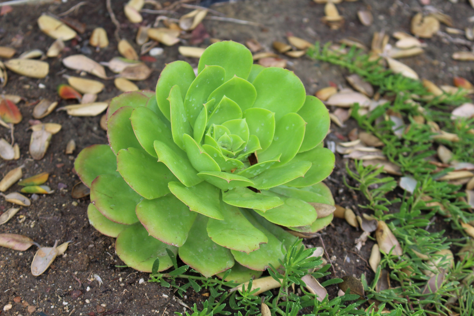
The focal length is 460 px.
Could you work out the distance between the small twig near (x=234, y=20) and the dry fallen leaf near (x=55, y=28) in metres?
0.215

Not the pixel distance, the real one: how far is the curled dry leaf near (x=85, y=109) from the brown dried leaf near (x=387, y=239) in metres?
0.317

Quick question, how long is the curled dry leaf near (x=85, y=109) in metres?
0.050

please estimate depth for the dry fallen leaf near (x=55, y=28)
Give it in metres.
0.521

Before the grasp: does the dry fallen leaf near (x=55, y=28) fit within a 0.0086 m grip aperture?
No.

